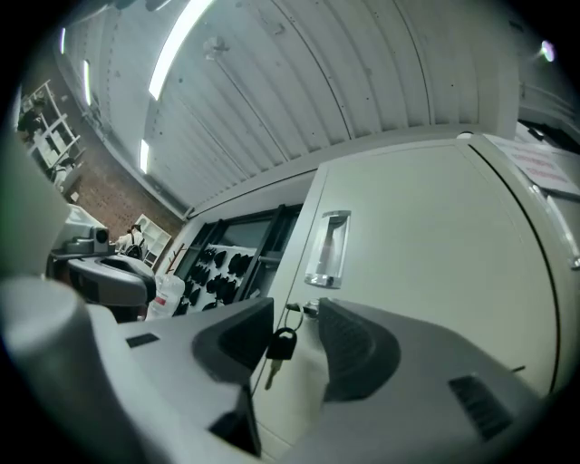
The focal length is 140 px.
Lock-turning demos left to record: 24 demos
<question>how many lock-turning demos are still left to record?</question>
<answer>24 demos</answer>
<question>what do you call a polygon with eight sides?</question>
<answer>an octagon</answer>
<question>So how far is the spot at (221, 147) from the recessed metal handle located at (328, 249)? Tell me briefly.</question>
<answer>Somewhere around 6.7 feet.</answer>
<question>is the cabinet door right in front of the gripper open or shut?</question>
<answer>shut</answer>
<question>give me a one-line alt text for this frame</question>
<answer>Wrist camera view of a gripper at a key in the lock of a pale metal cabinet.</answer>
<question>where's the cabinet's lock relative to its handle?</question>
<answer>The lock is just below the handle on the cabinet door.</answer>
